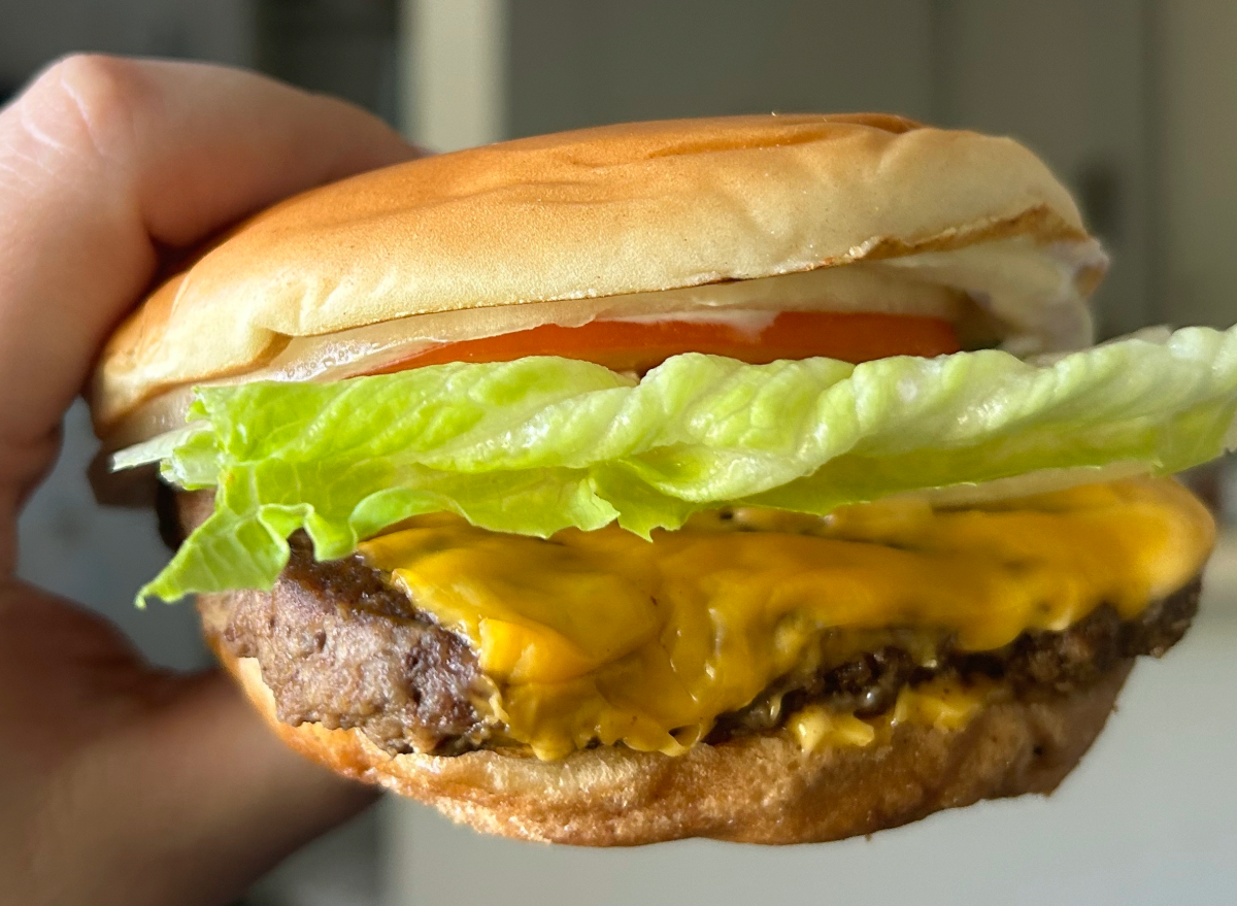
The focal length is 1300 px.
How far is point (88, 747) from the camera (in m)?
0.174
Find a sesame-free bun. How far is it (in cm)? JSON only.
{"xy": [589, 233], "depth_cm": 11.9}
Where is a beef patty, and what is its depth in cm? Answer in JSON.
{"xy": [441, 682], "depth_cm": 12.4}
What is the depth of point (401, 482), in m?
0.121
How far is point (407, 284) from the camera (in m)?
0.121
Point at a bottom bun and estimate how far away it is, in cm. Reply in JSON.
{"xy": [723, 775], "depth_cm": 13.1}
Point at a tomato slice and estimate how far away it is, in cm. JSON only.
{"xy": [709, 337], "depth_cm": 13.1}
